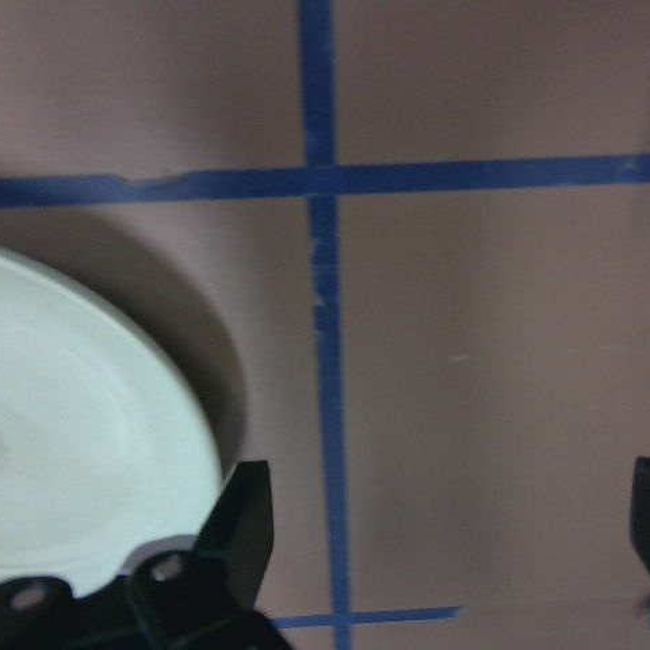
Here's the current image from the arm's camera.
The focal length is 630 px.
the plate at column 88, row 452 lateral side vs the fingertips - left
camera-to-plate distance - 25 cm
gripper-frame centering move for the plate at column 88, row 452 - 14 cm left, 3 cm down
